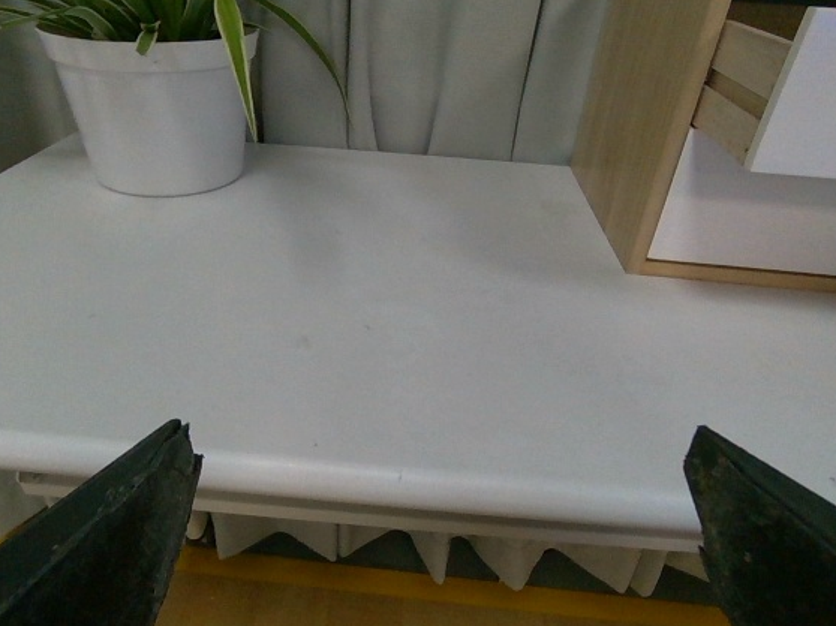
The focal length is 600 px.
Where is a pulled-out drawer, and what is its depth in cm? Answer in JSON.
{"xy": [814, 107], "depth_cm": 30.4}
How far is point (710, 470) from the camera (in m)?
0.092
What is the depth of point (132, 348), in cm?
36.1
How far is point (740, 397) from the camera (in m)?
0.355
